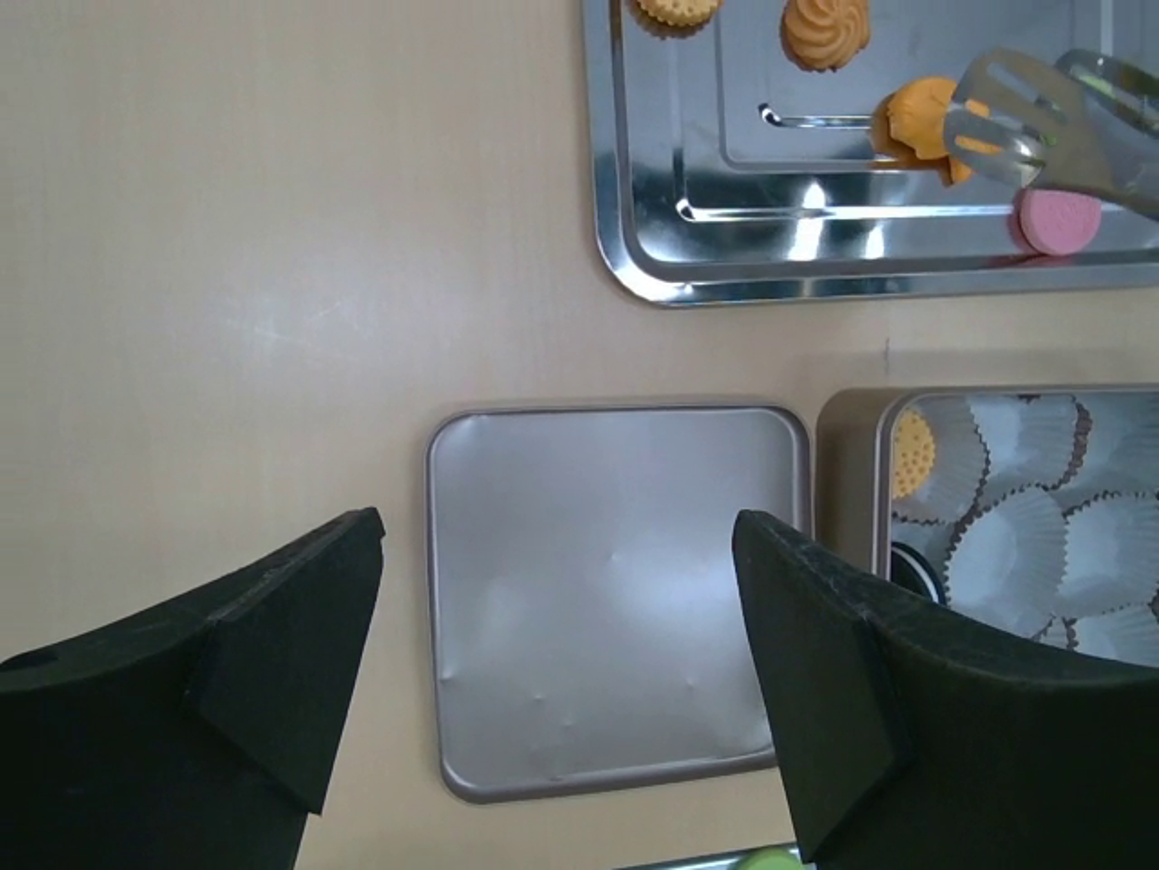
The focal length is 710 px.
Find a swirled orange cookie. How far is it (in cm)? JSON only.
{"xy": [826, 31], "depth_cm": 32.8}
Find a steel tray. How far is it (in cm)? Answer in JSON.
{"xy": [747, 189], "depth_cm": 33.9}
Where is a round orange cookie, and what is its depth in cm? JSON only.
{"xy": [915, 448], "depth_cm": 35.2}
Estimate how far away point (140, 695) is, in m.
0.069
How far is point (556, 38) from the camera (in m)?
0.317
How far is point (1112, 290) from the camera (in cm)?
38.2
